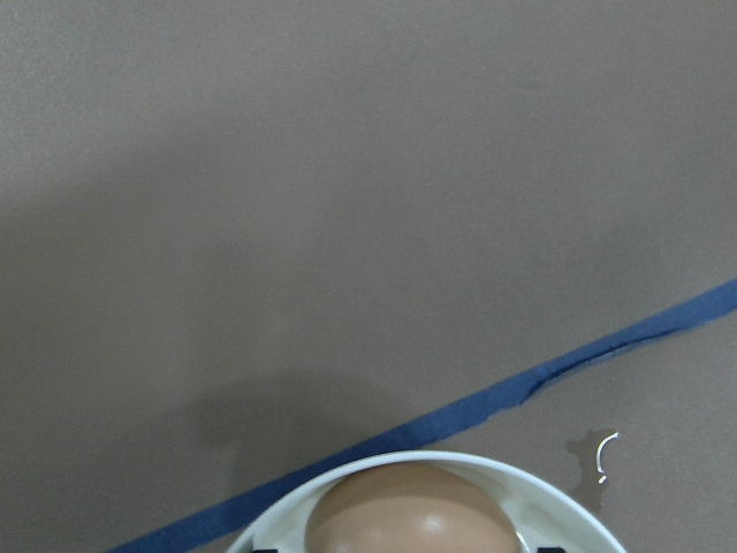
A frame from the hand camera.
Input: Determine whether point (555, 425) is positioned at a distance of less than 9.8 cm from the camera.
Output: Nope.
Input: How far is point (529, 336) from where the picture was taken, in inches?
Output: Estimated at 7.3 in.
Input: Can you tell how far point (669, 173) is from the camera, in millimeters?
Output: It's 192 mm away.
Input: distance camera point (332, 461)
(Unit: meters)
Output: Roughly 0.178 m.
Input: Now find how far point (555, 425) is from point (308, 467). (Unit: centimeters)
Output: approx 8.5 cm
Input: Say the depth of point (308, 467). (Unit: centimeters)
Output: That's 17.8 cm.
